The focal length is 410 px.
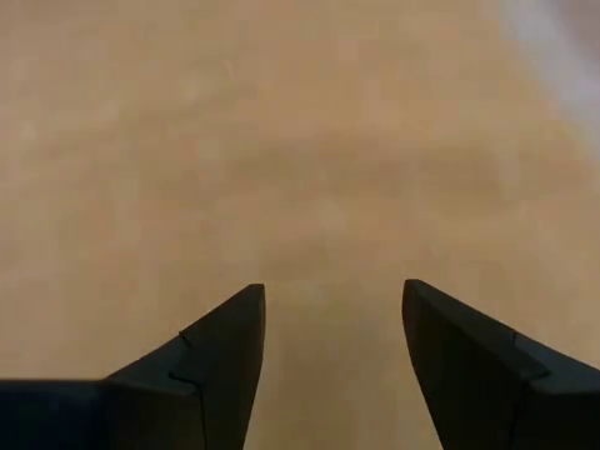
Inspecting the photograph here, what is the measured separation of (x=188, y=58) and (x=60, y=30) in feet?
0.189

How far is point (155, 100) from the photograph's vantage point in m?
0.155

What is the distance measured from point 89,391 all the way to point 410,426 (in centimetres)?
10.5

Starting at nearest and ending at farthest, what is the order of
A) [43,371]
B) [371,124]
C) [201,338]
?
[201,338] < [43,371] < [371,124]

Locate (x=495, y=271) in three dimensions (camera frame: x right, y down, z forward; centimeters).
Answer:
(6.3, 1.5, 13.0)

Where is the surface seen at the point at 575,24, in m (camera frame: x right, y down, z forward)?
(0.113, -0.083, 0.165)

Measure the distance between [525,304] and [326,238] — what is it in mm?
66

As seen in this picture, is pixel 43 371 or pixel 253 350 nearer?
pixel 253 350

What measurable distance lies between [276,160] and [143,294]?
0.209 feet

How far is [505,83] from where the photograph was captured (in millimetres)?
156

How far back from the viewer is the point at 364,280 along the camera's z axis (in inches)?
5.11

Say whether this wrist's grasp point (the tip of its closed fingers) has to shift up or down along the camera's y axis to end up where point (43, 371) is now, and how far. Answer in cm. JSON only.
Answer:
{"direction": "down", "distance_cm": 2.4}

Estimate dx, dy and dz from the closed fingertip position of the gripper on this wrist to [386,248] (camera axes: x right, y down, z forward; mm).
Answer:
(18, -13, 24)

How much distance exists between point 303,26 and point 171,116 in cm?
6.6

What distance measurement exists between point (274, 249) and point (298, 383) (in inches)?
1.66

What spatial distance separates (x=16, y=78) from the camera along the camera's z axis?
16.1 centimetres

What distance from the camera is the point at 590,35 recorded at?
0.534 feet

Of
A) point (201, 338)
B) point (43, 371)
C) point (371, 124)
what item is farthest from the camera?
point (371, 124)

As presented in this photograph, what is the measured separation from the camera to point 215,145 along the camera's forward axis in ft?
0.484

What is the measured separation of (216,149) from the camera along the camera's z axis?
14.7 cm

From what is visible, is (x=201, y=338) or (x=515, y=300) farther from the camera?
(x=515, y=300)

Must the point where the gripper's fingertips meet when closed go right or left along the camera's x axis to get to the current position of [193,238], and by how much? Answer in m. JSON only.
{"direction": "left", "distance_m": 0.046}

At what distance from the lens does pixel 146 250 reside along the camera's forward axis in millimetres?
135

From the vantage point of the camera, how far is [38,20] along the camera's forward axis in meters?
0.170

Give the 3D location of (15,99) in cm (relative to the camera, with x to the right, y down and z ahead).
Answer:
(-11.1, -4.9, 15.7)

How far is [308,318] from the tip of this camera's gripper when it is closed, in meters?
0.021

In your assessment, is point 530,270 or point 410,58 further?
point 410,58
